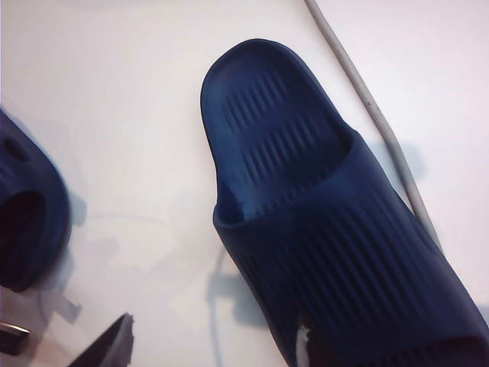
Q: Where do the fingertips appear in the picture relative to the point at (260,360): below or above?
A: Above.
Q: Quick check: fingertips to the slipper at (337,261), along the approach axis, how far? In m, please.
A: ~0.063 m.
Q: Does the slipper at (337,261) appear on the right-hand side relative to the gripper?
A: Yes.
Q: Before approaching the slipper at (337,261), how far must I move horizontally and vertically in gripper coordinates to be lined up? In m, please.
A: 0.051 m to the right, 0.040 m down.
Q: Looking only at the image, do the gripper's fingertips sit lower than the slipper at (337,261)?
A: Yes.
